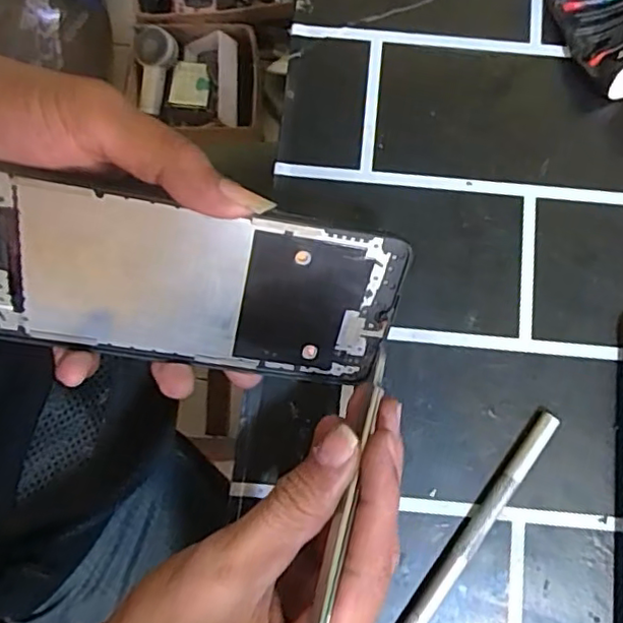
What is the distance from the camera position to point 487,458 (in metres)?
0.263

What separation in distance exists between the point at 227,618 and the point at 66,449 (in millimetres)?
213

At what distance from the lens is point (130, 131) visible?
0.666 feet

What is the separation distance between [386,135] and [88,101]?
13.5 cm

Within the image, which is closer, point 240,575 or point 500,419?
point 240,575

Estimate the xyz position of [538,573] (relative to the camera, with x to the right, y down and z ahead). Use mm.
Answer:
(94, 108, 257)

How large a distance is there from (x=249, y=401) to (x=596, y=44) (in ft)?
0.744

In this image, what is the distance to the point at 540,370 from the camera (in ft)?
0.873

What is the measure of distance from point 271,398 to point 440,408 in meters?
0.073

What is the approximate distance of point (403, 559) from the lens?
0.853 feet

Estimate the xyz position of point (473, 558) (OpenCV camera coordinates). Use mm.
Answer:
(67, 101, 258)

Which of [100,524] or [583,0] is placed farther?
[100,524]

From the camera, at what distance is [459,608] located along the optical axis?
0.256 m

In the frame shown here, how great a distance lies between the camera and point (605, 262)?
0.273 metres

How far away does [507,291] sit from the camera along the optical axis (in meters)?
0.272

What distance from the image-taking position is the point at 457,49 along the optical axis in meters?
0.288

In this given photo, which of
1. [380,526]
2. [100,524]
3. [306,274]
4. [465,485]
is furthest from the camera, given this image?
[100,524]

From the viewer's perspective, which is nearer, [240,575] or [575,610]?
[240,575]

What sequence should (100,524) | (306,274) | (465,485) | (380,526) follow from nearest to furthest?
(380,526) → (306,274) → (465,485) → (100,524)

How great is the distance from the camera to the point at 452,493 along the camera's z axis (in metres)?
0.262

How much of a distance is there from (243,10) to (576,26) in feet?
2.805

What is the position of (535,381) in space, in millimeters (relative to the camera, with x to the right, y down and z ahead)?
(97, 30, 266)
